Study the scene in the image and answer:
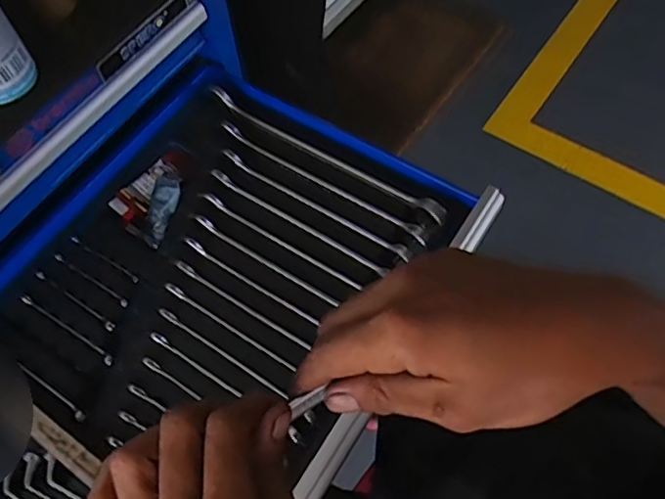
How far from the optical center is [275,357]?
592 millimetres

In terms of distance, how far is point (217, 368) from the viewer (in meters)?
0.584

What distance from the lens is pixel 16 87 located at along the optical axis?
541 millimetres

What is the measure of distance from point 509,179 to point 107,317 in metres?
1.334

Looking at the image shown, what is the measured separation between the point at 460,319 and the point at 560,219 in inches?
63.05

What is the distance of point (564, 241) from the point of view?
175.2 centimetres

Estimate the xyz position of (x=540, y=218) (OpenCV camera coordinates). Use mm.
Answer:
(614, -91, 1735)

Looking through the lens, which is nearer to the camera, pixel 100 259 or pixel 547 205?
pixel 100 259

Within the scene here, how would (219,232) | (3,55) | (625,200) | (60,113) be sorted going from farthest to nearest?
(625,200) → (219,232) → (60,113) → (3,55)

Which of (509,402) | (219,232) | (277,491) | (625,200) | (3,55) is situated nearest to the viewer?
(509,402)

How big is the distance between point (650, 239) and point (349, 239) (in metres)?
1.350

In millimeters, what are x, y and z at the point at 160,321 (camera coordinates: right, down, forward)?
(-176, 74, 602)

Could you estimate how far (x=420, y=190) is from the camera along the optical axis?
26.10 inches

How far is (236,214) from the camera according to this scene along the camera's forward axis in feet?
2.177

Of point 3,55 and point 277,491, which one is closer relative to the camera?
point 277,491

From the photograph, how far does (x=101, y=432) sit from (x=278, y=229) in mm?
270

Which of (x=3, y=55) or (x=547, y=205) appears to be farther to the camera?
(x=547, y=205)

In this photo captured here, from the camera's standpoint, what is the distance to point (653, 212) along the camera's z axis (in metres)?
1.671

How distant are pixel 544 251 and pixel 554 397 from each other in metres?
1.615

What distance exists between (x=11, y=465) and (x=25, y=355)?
108 millimetres

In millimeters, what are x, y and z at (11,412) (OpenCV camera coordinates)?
(-313, 159, 573)

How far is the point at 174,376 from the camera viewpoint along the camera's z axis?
0.577 metres

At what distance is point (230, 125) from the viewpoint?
2.321 feet
